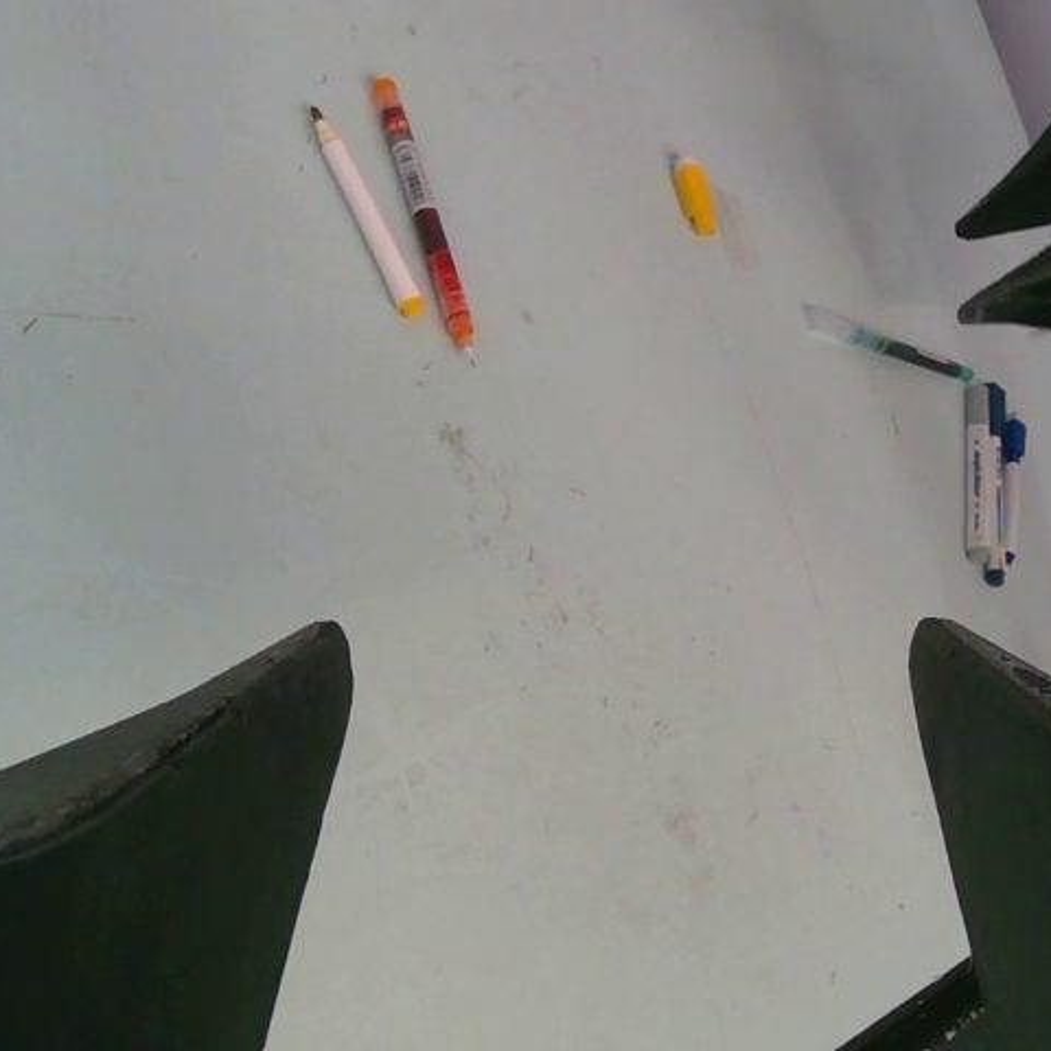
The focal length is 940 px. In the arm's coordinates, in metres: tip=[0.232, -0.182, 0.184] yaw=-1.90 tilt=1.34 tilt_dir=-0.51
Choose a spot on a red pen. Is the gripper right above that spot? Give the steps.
Red pen: pixel (397, 130)
Spot straight below the gripper: (279, 772)
Offset right in the image ≈ 0.006 m
Offset up in the image ≈ 0.247 m
Image right, in the arm's axes = (cos(yaw), sin(yaw)) = (cos(-1.90), sin(-1.90)) = (-0.323, -0.946)
Image up, in the arm's axes = (-sin(yaw), cos(yaw)) = (0.946, -0.323)
Move = offset right × image right + offset up × image up = 0.006 × (-0.323, -0.946) + 0.247 × (0.946, -0.323) = (0.232, -0.085) m
Target = tip + move = (0.232, -0.182) + (0.232, -0.085) = (0.464, -0.267) m
Distance to move = √(0.232² + (-0.085)²) = 0.247 m
Lined up (within 0.02 m)? 0.247 ≥ 0.02, so no
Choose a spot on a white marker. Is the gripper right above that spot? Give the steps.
White marker: pixel (397, 274)
Spot straight below the gripper: (279, 772)
Offset right in the image ≈ 0.014 m
Offset up in the image ≈ 0.182 m
Image right, in the arm's axes = (cos(yaw), sin(yaw)) = (cos(-1.90), sin(-1.90)) = (-0.323, -0.946)
Image up, in the arm's axes = (-sin(yaw), cos(yaw)) = (0.946, -0.323)
Move = offset right × image right + offset up × image up = 0.014 × (-0.323, -0.946) + 0.182 × (0.946, -0.323) = (0.168, -0.072) m
Target = tip + move = (0.232, -0.182) + (0.168, -0.072) = (0.400, -0.254) m
Distance to move = √(0.168² + (-0.072)²) = 0.183 m
Lined up (within 0.02 m)? 0.183 ≥ 0.02, so no
